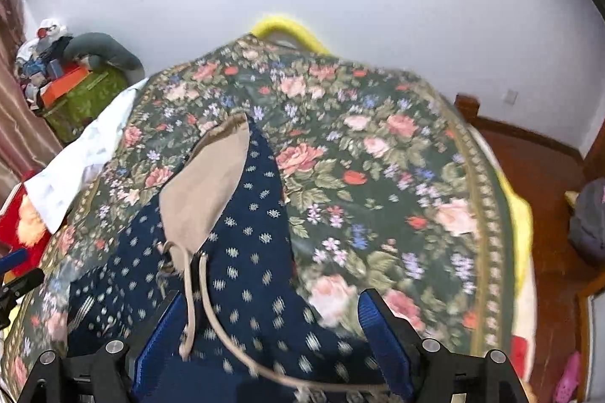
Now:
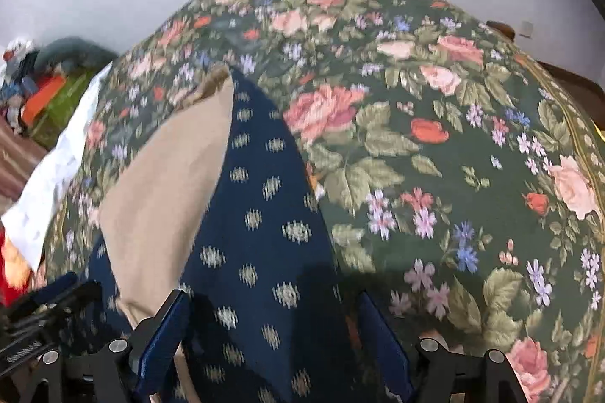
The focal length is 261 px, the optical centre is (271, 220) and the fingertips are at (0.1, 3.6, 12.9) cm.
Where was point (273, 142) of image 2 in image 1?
[268, 173]
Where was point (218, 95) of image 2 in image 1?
[237, 134]
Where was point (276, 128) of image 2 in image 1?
[271, 165]
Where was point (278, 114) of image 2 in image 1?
[273, 157]
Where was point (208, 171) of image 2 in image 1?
[230, 181]
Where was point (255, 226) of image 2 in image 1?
[254, 210]
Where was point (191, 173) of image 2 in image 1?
[219, 181]
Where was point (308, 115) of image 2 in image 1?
[289, 160]
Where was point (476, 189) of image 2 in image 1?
[370, 209]
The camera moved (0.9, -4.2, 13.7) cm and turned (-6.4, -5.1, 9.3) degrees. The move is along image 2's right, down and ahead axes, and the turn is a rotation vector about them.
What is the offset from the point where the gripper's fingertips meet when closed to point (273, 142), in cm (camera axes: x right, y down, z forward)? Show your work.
In image 1: (268, 173)
Lens distortion: small
With the camera's turn undone = (268, 173) rotated by (6.4, 5.1, -9.3) degrees = (281, 141)
Shift in x = 281 - 273 = 8 px, too small to triangulate
Estimated depth ~ 14.8 cm
Right of the camera ~ 0.1 cm
Down from the camera ~ -4.6 cm
Offset = (right, down, depth) - fingertips = (0.1, -4.6, 14.8) - (0.1, 3.6, 12.9) = (0.0, -8.2, 1.9) cm
Between the fingers? no
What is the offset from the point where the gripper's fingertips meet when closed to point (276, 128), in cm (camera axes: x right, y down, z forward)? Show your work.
In image 1: (271, 165)
Lens distortion: small
With the camera's turn undone = (271, 165) rotated by (6.4, 5.1, -9.3) degrees = (283, 132)
Shift in x = 283 - 276 = 7 px, too small to triangulate
Estimated depth ~ 15.6 cm
Right of the camera ~ 0.3 cm
Down from the camera ~ -5.8 cm
Offset = (right, down, depth) - fingertips = (0.3, -5.8, 15.6) - (0.1, 3.6, 12.9) = (0.2, -9.4, 2.7) cm
Between the fingers? no
